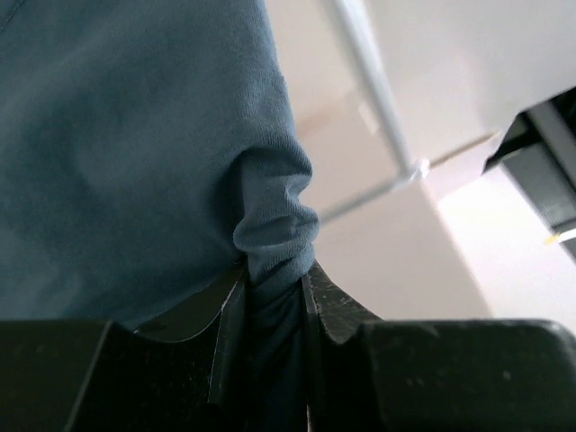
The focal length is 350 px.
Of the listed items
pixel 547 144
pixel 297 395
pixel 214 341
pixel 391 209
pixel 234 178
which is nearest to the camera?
pixel 214 341

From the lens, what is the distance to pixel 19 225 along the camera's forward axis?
17.5 cm

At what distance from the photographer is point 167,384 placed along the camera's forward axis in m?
0.055

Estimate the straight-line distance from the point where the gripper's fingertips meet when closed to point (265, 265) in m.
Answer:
0.040

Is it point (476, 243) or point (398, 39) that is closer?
point (398, 39)

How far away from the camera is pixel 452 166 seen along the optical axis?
1552 mm

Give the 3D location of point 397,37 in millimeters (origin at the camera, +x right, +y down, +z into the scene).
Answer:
(224, -385, 732)

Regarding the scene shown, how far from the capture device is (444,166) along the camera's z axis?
4.968 feet

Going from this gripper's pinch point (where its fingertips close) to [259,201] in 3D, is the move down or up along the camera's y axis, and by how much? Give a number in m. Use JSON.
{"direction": "up", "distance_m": 0.022}

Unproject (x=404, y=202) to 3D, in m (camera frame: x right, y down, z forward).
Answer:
(0.233, -0.039, 0.718)

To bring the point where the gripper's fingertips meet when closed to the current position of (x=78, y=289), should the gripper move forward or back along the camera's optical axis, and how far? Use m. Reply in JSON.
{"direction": "forward", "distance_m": 0.019}

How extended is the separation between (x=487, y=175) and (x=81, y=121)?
2037mm

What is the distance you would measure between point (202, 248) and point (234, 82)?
0.223 feet

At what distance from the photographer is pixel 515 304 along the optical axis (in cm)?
165.3

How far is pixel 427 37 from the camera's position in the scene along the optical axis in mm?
763

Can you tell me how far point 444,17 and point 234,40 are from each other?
0.790m

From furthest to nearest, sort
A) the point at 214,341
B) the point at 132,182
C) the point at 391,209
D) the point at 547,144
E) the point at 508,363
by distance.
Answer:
the point at 547,144 → the point at 391,209 → the point at 132,182 → the point at 214,341 → the point at 508,363

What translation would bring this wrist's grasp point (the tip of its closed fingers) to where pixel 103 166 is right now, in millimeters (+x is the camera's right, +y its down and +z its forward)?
(-80, -42, 12)

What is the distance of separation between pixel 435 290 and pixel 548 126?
325.3 cm

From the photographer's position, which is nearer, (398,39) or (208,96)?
(208,96)

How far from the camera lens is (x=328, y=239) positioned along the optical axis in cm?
77.0

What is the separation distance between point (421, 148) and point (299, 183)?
1.275 meters

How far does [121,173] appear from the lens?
157 millimetres

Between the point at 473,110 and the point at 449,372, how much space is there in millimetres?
1316

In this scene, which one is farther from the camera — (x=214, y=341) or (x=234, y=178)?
(x=234, y=178)

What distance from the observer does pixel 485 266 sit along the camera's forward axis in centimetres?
174.2

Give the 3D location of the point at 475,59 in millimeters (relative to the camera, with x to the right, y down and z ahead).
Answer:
(477, -415, 898)
